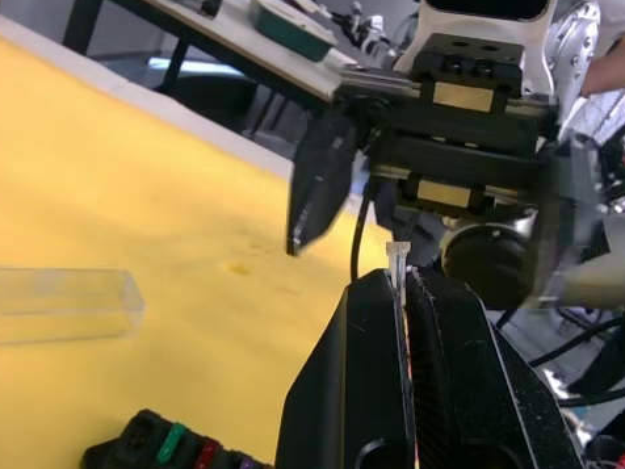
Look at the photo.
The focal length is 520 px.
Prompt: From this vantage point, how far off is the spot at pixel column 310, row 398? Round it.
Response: roughly 0.06 m

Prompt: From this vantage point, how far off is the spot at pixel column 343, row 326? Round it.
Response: roughly 0.07 m

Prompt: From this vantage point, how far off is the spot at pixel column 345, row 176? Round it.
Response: roughly 0.17 m

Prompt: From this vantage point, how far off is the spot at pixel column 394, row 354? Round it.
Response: roughly 0.07 m

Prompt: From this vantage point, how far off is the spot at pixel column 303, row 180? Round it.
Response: roughly 0.15 m

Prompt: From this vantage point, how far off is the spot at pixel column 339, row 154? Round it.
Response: roughly 0.17 m

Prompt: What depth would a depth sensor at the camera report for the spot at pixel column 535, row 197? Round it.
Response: roughly 0.16 m

